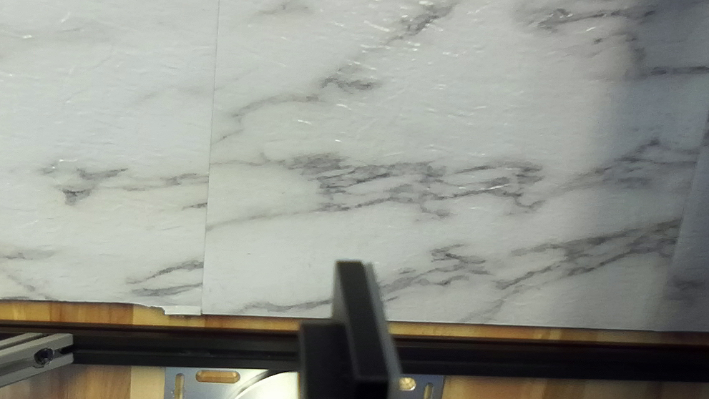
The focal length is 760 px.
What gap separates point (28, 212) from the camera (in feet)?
1.414

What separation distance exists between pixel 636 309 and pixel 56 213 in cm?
38.7

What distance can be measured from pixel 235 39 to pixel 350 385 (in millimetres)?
355

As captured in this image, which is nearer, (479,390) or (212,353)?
(212,353)

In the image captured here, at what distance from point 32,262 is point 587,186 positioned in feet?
1.152

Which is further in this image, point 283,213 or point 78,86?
point 283,213

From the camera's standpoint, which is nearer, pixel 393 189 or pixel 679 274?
pixel 393 189

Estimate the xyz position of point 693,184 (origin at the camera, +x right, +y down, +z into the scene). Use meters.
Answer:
(0.217, -0.008, 0.521)

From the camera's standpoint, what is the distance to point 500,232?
0.500 m

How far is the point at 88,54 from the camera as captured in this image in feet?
1.376

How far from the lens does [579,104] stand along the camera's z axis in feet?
1.610

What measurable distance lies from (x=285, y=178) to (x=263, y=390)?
5.30 inches

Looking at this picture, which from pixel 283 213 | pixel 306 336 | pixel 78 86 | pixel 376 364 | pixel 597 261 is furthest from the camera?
pixel 597 261

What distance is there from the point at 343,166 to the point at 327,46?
7.1 cm

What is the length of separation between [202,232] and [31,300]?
115 mm

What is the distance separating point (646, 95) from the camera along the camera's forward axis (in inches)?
19.63

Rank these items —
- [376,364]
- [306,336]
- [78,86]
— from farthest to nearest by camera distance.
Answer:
[78,86] > [306,336] > [376,364]

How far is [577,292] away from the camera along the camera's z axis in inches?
20.60

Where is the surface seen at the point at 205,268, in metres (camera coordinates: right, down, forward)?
(-0.093, 0.043, 0.462)

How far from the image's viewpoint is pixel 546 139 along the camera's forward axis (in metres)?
0.491

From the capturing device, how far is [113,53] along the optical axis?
0.422m

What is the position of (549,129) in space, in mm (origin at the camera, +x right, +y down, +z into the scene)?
(119, -42, 490)

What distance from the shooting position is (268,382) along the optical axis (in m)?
0.469
